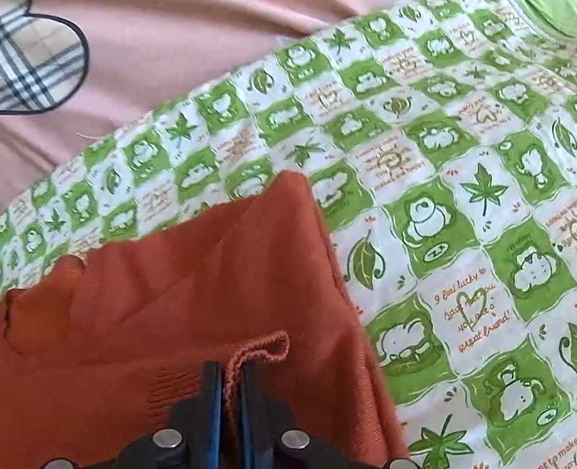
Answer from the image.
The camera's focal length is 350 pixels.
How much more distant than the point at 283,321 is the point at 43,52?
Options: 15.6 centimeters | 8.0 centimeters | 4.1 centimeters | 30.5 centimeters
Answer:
8.0 centimeters
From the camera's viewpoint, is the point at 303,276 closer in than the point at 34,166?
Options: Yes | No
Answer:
Yes
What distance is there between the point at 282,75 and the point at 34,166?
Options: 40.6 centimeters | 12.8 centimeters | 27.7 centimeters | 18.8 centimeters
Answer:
27.7 centimeters
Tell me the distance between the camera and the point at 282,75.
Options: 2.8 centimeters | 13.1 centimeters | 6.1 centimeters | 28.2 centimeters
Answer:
28.2 centimeters
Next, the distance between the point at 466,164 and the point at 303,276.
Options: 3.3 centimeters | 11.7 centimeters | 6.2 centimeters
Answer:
11.7 centimeters
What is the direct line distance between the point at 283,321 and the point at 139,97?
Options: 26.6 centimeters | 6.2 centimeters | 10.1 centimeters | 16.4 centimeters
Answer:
26.6 centimeters
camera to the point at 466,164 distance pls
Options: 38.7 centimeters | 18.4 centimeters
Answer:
18.4 centimeters
